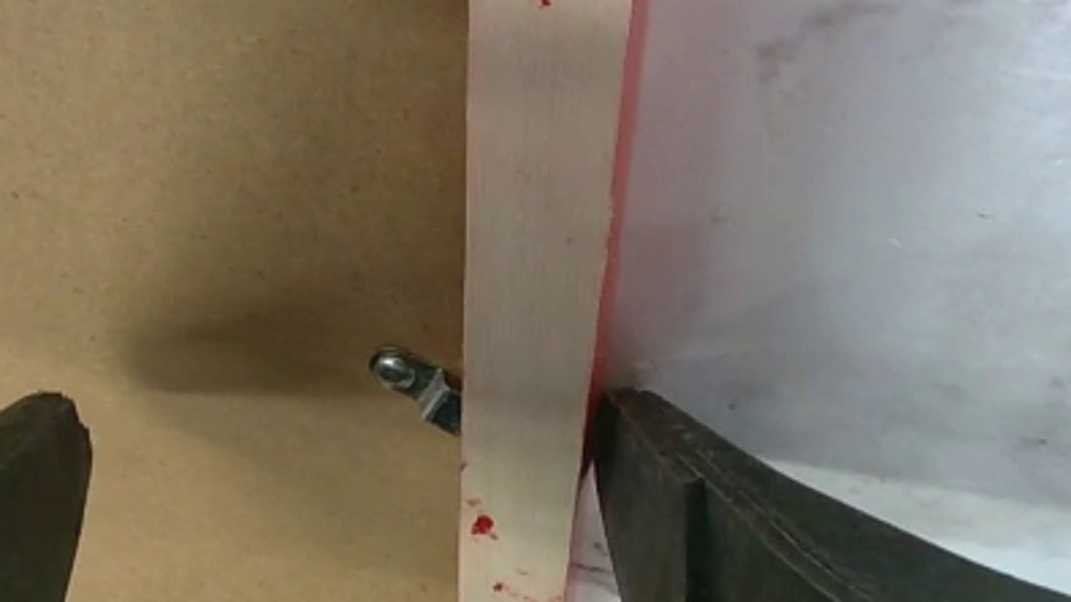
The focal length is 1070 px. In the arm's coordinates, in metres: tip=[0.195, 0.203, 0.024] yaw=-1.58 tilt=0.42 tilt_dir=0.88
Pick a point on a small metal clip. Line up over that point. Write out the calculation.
Small metal clip: pixel (405, 372)
Going straight down, the gripper lands at: (361, 379)
Error right in the picture ≈ 0.007 m
Error up in the picture ≈ 0.003 m
Picture right, in the arm's axes = (cos(yaw), sin(yaw)) = (cos(-1.58), sin(-1.58)) = (-0.009, -1.000)
Picture up, in the arm's axes = (-sin(yaw), cos(yaw)) = (1.000, -0.009)
Move = error right · picture right + error up · picture up = 0.007 · (-0.009, -1.000) + 0.003 · (1.000, -0.009) = (0.003, -0.007) m
Target = tip + move = (0.195, 0.203) + (0.003, -0.007) = (0.198, 0.196) m
Distance to move = √(0.003² + (-0.007)²) = 0.008 m
Lined up to begin with (within 0.02 m)? 0.008 < 0.02, so yes
